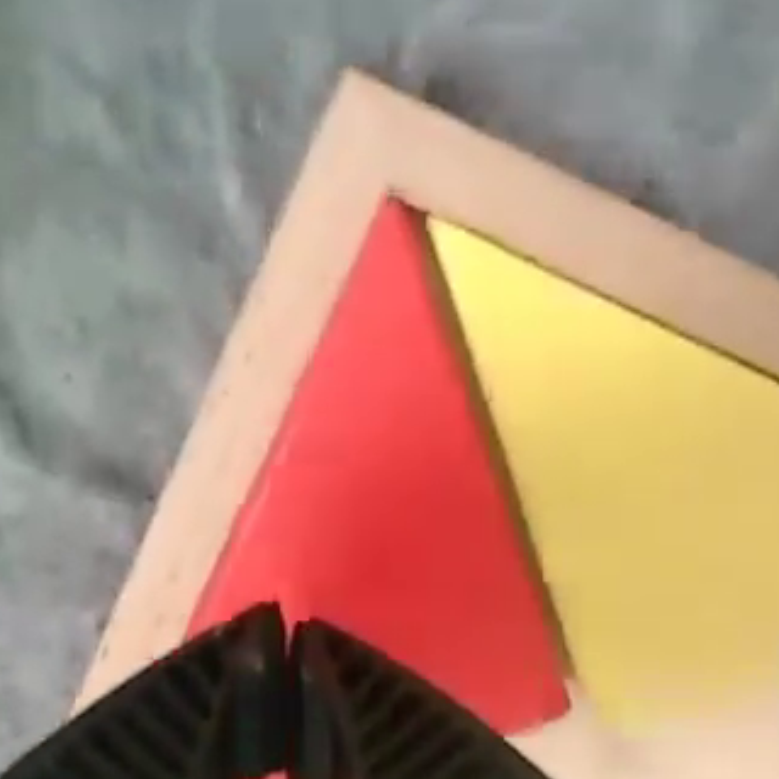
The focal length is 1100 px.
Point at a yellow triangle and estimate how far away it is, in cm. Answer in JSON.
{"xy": [733, 539], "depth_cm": 13.4}
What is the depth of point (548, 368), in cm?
12.8
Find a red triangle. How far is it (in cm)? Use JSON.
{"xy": [378, 527], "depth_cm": 13.4}
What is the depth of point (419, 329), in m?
0.126
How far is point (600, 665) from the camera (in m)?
0.139
